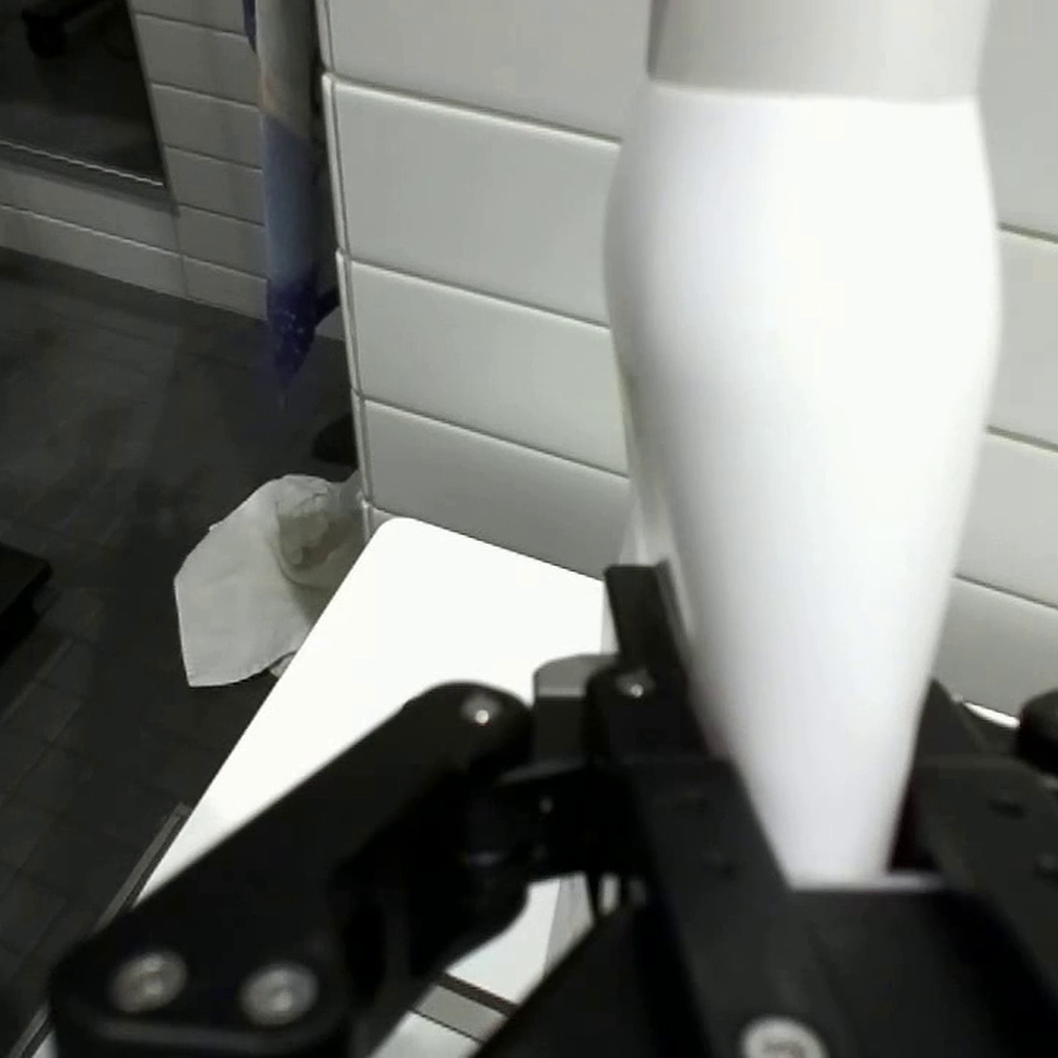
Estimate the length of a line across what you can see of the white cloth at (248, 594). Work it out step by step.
Actual size: about 23.6 cm
Edges: (191, 685), (320, 480)
Apparent size = sqrt((320 - 191)^2 + (685 - 480)^2) = 242 px
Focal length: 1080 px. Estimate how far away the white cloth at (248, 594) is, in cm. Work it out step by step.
Distance = focal length * actual size / apparent size = 1080 * 23.6 / 242 = 105.3 cm
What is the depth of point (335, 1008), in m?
0.085
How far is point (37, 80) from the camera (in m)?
1.847
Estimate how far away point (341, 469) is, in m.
1.177
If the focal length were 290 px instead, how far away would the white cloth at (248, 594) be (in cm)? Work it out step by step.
Distance = focal length * actual size / apparent size = 290 * 23.6 / 242 = 28.3 cm
